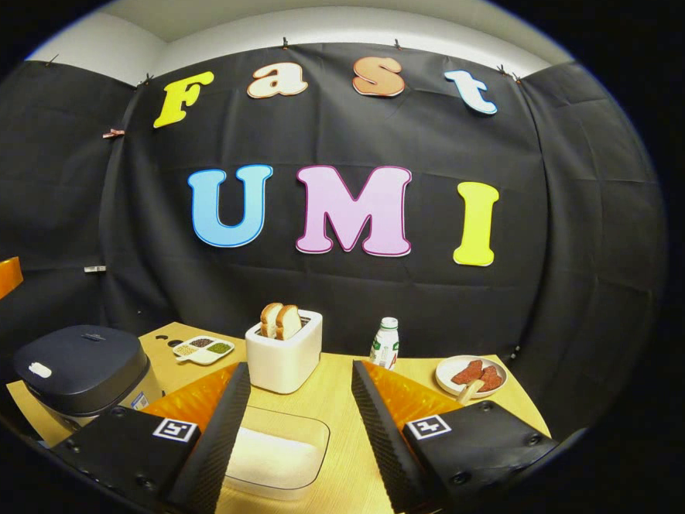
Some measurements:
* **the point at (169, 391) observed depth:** 378 mm.
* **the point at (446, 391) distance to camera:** 487 mm.
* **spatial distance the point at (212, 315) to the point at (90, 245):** 659 mm.
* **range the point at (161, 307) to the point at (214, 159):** 688 mm.
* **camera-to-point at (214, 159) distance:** 731 mm.
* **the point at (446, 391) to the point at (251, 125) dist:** 1088 mm.
